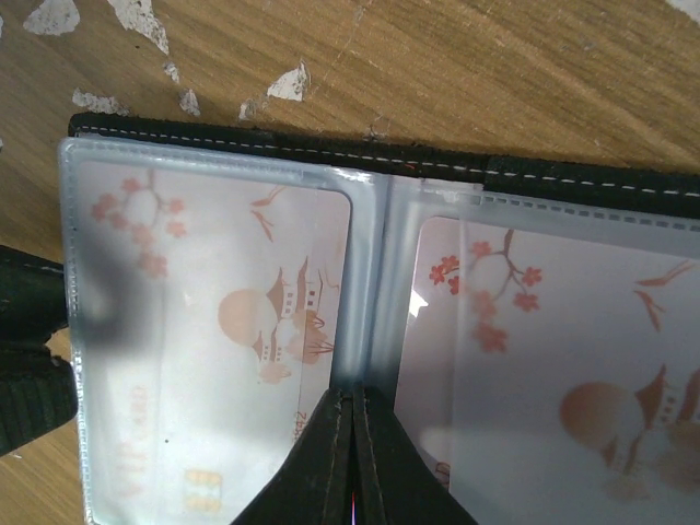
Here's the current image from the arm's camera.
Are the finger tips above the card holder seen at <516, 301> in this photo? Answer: no
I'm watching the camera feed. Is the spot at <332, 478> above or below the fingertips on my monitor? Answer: below
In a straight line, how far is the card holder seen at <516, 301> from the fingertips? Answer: 45 millimeters
